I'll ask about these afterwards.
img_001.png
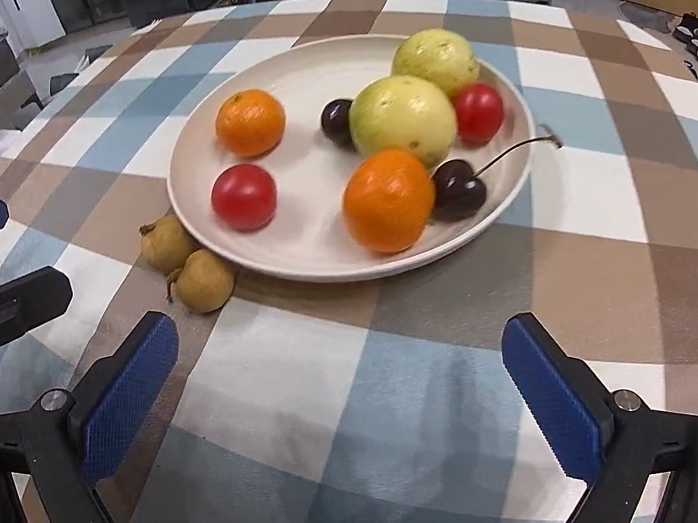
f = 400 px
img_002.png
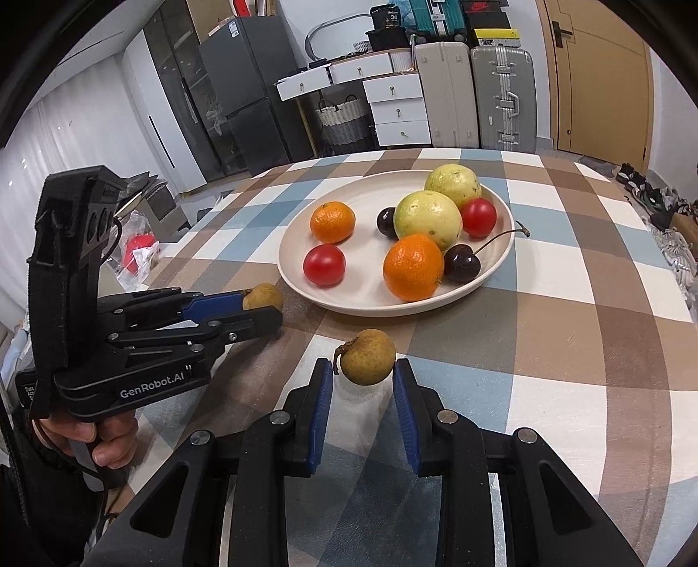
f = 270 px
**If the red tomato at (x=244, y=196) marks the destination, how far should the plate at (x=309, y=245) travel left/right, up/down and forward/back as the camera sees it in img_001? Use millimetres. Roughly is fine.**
left by 32 mm, up by 25 mm and back by 6 mm

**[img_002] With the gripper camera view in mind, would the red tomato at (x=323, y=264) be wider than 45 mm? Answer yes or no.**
no

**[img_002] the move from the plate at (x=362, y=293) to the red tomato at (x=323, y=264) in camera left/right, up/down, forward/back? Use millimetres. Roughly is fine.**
left by 31 mm, up by 23 mm and back by 5 mm

